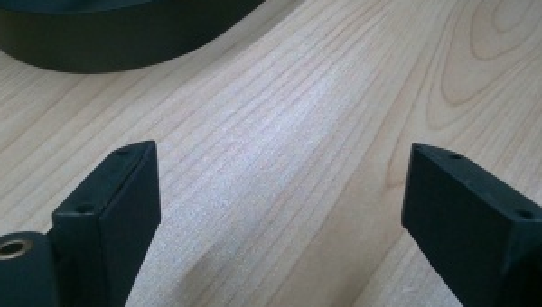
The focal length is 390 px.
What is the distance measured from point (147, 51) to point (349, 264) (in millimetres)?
110

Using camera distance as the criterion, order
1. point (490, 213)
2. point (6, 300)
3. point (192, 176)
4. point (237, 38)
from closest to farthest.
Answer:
point (6, 300), point (490, 213), point (192, 176), point (237, 38)

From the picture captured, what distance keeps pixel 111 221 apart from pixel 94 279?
0.010 metres

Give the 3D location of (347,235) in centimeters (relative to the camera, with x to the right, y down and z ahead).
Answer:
(2.4, 2.6, 12.6)

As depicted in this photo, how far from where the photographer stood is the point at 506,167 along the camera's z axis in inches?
5.55

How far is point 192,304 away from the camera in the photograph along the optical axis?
4.48 inches

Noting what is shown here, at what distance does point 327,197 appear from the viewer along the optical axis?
133 millimetres

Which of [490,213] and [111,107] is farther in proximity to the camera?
[111,107]

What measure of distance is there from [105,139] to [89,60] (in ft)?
0.118

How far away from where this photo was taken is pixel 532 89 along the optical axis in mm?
159

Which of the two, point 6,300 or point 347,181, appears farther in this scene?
point 347,181

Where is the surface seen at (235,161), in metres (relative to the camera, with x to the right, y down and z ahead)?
(-0.013, 0.003, 0.139)

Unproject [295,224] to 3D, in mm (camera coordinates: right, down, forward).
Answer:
(8, 23, 128)

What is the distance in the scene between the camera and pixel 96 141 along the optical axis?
0.142 metres

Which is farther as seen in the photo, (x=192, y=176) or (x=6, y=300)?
(x=192, y=176)

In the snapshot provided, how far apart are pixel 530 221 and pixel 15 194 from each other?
145 mm

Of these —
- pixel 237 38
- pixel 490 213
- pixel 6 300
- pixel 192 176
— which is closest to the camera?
pixel 6 300

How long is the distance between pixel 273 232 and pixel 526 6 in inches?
6.28

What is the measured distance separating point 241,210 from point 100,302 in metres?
0.066

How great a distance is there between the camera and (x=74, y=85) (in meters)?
0.155

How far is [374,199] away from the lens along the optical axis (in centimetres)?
13.3

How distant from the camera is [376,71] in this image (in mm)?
162

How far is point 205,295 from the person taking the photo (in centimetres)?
11.5
